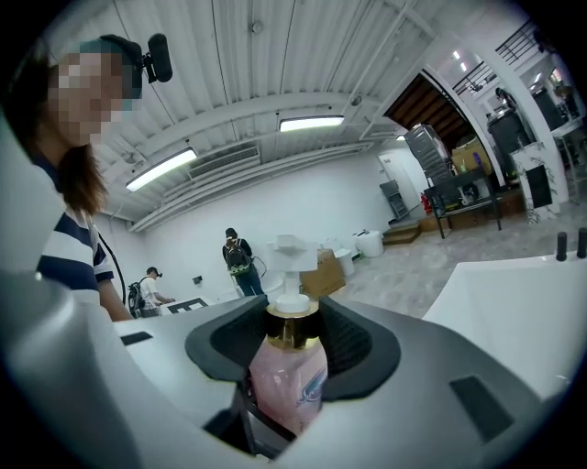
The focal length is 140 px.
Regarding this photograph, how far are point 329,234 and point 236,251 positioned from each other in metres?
1.946

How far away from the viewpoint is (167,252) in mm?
2283

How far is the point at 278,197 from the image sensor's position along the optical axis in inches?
112.86

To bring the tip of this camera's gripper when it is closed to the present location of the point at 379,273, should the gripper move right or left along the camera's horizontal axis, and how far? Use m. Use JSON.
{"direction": "right", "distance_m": 1.283}

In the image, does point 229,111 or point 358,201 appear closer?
point 229,111

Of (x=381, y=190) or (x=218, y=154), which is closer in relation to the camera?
(x=218, y=154)

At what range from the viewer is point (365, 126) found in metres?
2.587

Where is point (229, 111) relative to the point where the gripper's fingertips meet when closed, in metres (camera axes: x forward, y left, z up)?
(1.189, 0.777, 1.504)

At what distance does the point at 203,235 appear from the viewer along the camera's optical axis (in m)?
2.484

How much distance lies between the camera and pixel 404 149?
397.2 centimetres

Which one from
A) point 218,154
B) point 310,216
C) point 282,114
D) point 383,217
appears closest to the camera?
point 282,114

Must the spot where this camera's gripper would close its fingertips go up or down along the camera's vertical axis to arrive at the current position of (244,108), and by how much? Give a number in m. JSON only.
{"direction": "up", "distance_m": 1.555}

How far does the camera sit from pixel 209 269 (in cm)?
242.4

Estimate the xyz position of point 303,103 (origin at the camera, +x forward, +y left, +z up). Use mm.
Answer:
(1530, -125, 1768)

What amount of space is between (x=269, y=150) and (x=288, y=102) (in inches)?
46.86

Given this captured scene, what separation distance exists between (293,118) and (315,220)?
1946mm

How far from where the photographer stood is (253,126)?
181.5 cm

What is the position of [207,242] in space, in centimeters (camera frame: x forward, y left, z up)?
(248.8, 170.9, -24.3)

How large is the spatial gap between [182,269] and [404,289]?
11.908 feet

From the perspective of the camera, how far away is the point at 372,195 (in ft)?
10.965

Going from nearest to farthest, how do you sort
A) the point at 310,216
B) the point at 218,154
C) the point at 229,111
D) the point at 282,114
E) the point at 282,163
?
the point at 229,111 < the point at 282,114 < the point at 218,154 < the point at 282,163 < the point at 310,216

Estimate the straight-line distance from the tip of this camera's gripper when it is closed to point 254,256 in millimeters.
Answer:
2584

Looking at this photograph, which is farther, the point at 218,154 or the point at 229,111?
the point at 218,154

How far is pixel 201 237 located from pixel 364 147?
4490mm

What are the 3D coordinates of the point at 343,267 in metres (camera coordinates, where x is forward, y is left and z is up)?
(2.302, -0.860, -0.663)

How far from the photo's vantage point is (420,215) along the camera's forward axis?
298.5 centimetres

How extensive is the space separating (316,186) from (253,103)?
2084 millimetres
